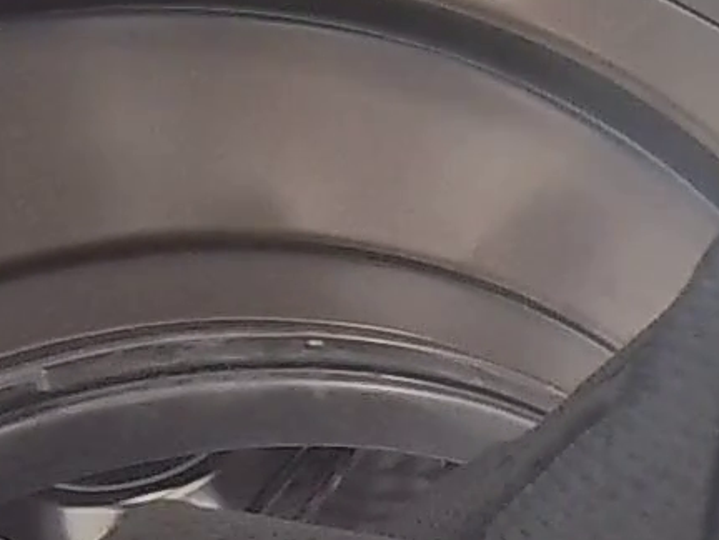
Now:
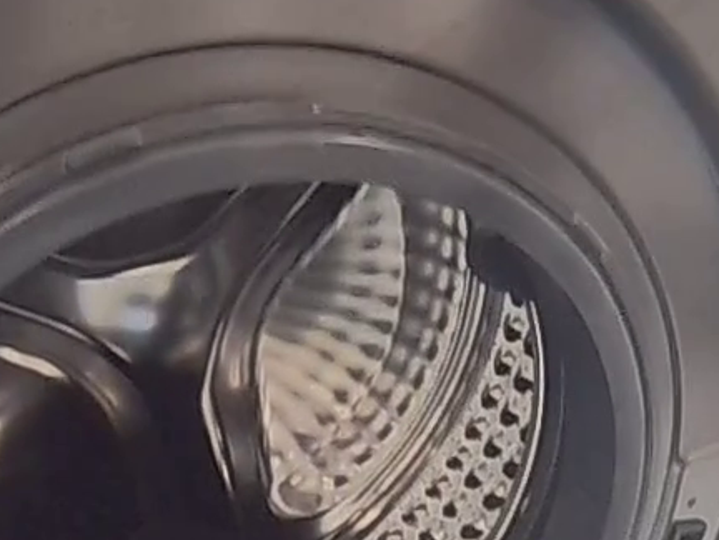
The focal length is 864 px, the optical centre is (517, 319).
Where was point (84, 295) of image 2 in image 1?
[68, 523]
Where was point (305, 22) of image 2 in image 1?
[307, 209]
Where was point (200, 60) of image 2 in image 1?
[152, 259]
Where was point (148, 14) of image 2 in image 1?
[79, 189]
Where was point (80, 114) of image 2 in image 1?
out of view
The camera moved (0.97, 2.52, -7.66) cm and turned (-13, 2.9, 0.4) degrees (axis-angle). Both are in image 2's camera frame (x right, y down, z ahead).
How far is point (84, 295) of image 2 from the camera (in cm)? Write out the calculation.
Match in image 1: (68, 523)
Lens distortion: too large to triangulate
Depth ≈ 48.8 cm
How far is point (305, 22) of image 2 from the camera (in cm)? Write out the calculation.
Match in image 1: (307, 209)
Lens distortion: too large to triangulate
Depth ≈ 23.3 cm
